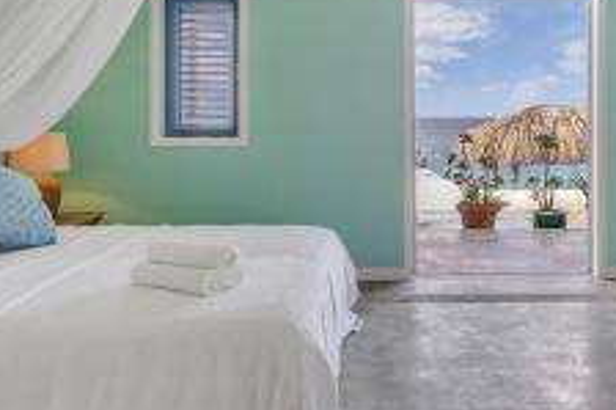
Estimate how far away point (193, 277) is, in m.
2.53
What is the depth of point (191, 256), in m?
2.56
